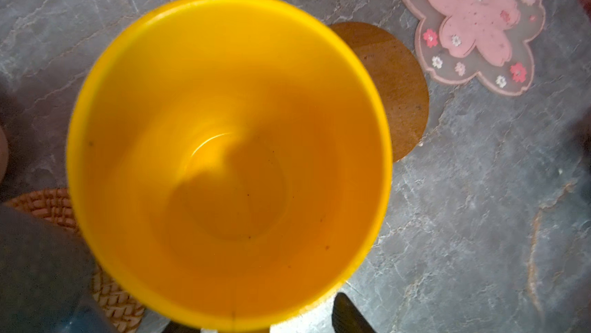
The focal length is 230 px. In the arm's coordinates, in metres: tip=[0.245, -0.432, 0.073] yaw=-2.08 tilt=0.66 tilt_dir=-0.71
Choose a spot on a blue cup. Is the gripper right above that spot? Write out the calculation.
Blue cup: pixel (4, 273)
Spot straight below the gripper: (265, 308)
Gap right in the picture ≈ -0.081 m
Gap up in the picture ≈ 0.019 m
Picture right, in the arm's axes = (cos(yaw), sin(yaw)) = (cos(-2.08), sin(-2.08)) = (-0.487, -0.873)
Picture up, in the arm's axes = (-sin(yaw), cos(yaw)) = (0.873, -0.487)
Move = gap right × picture right + gap up × picture up = -0.081 × (-0.487, -0.873) + 0.019 × (0.873, -0.487) = (0.056, 0.061) m
New position = tip + move = (0.245, -0.432) + (0.056, 0.061) = (0.301, -0.371) m
Length of the move = √(0.056² + 0.061²) = 0.083 m
Lined up (within 0.02 m)? 0.083 ≥ 0.02, so no
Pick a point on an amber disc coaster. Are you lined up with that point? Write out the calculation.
Amber disc coaster: pixel (394, 87)
Spot straight below the gripper: (265, 308)
Gap right in the picture ≈ 0.109 m
Gap up in the picture ≈ 0.127 m
Picture right, in the arm's axes = (cos(yaw), sin(yaw)) = (cos(-2.08), sin(-2.08)) = (-0.487, -0.873)
Picture up, in the arm's axes = (-sin(yaw), cos(yaw)) = (0.873, -0.487)
Move = gap right × picture right + gap up × picture up = 0.109 × (-0.487, -0.873) + 0.127 × (0.873, -0.487) = (0.058, -0.157) m
New position = tip + move = (0.245, -0.432) + (0.058, -0.157) = (0.303, -0.589) m
Length of the move = √(0.058² + (-0.157)²) = 0.167 m
Lined up (within 0.02 m)? 0.167 ≥ 0.02, so no
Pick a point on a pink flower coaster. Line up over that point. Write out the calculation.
Pink flower coaster: pixel (474, 24)
Spot straight below the gripper: (265, 308)
Gap right in the picture ≈ 0.206 m
Gap up in the picture ≈ 0.199 m
Picture right, in the arm's axes = (cos(yaw), sin(yaw)) = (cos(-2.08), sin(-2.08)) = (-0.487, -0.873)
Picture up, in the arm's axes = (-sin(yaw), cos(yaw)) = (0.873, -0.487)
Move = gap right × picture right + gap up × picture up = 0.206 × (-0.487, -0.873) + 0.199 × (0.873, -0.487) = (0.073, -0.277) m
New position = tip + move = (0.245, -0.432) + (0.073, -0.277) = (0.318, -0.709) m
Length of the move = √(0.073² + (-0.277)²) = 0.286 m
Lined up to begin with (within 0.02 m)? 0.286 ≥ 0.02, so no
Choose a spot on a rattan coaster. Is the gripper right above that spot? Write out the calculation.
Rattan coaster: pixel (111, 302)
Spot straight below the gripper: (265, 308)
Gap right in the picture ≈ -0.082 m
Gap up in the picture ≈ -0.010 m (as if seen from straight overhead; perspective puts the point's pixel above the landing spot)
Picture right, in the arm's axes = (cos(yaw), sin(yaw)) = (cos(-2.08), sin(-2.08)) = (-0.487, -0.873)
Picture up, in the arm's axes = (-sin(yaw), cos(yaw)) = (0.873, -0.487)
Move = gap right × picture right + gap up × picture up = -0.082 × (-0.487, -0.873) + (-0.010) × (0.873, -0.487) = (0.031, 0.076) m
New position = tip + move = (0.245, -0.432) + (0.031, 0.076) = (0.276, -0.356) m
Length of the move = √(0.031² + 0.076²) = 0.082 m
Lined up (within 0.02 m)? 0.082 ≥ 0.02, so no
